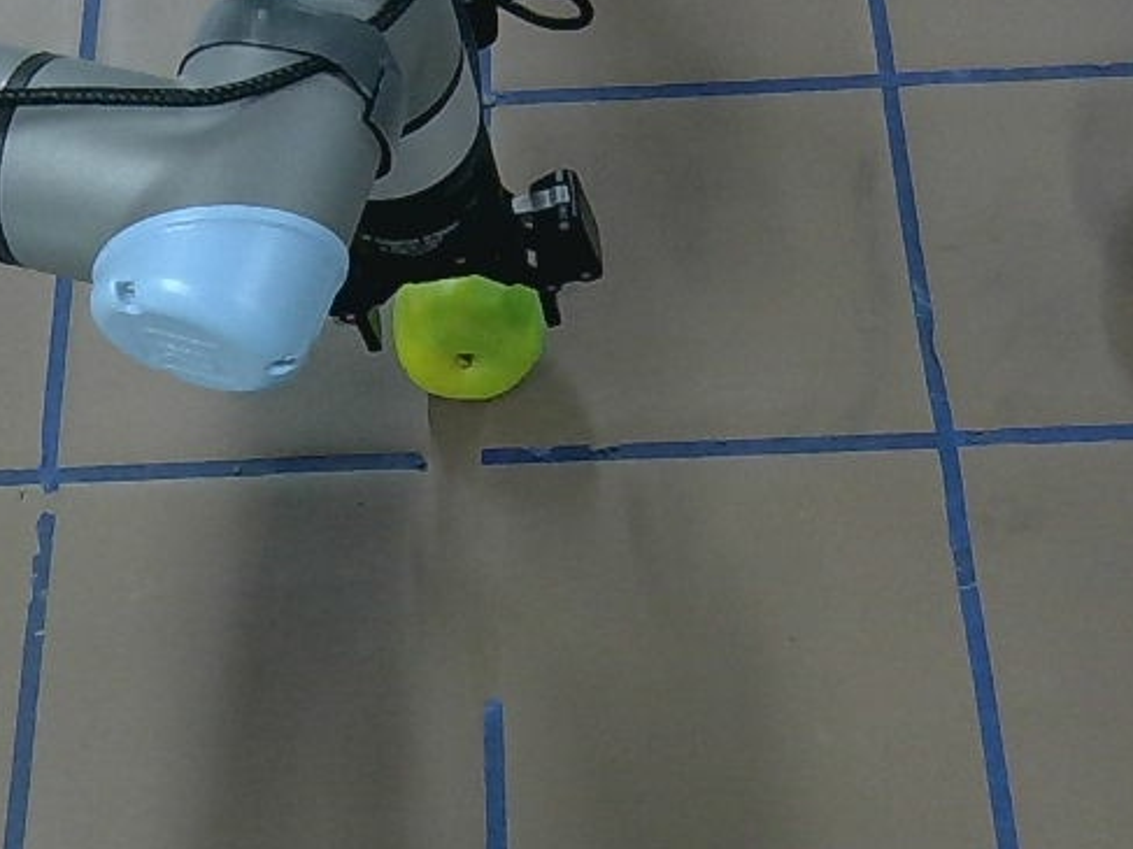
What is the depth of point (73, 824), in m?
0.811
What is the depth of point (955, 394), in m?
0.883
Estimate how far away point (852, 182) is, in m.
0.943
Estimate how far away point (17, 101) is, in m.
0.549
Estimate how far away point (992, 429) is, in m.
0.872
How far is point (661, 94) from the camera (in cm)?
97.9
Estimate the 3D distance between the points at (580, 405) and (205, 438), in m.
0.208
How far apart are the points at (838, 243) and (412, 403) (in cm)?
26.2
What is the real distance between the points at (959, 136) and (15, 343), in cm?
56.2
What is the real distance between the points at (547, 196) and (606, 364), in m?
0.184
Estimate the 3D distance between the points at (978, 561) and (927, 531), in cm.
3.0
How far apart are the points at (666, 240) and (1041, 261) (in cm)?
20.9
